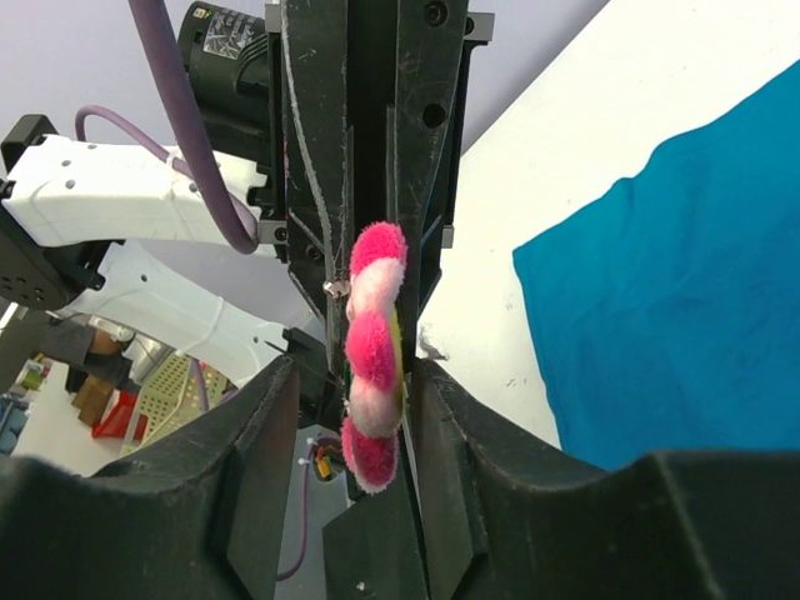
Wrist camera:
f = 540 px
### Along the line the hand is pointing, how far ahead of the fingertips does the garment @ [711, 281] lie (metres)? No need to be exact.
0.17 m from the fingertips.

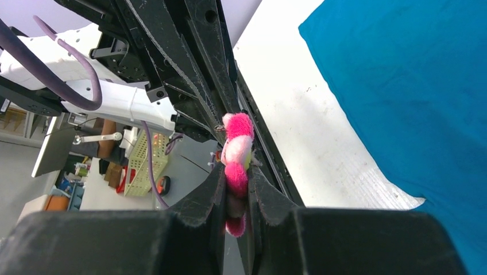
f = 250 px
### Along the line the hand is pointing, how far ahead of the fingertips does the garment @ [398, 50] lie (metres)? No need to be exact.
0.20 m from the fingertips.

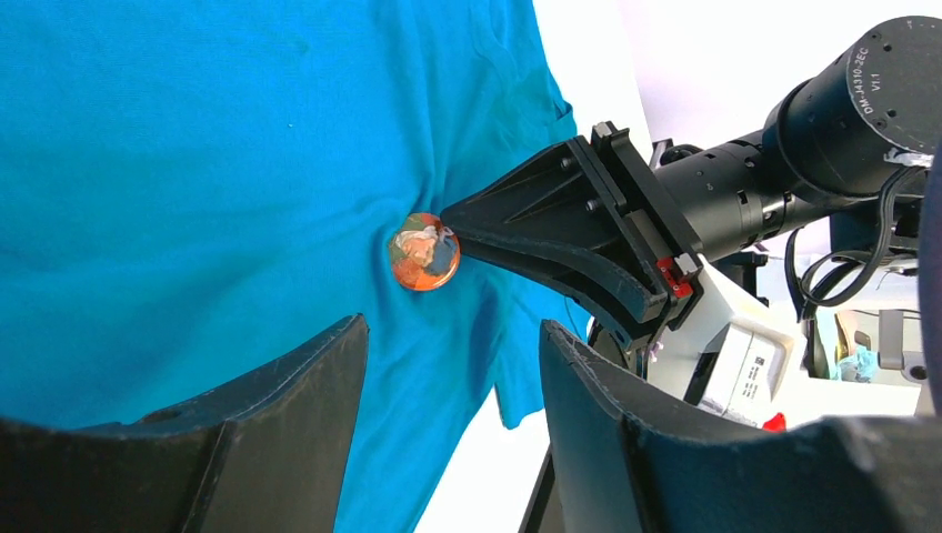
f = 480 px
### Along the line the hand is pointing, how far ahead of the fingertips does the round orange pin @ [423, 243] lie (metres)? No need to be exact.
0.10 m from the fingertips.

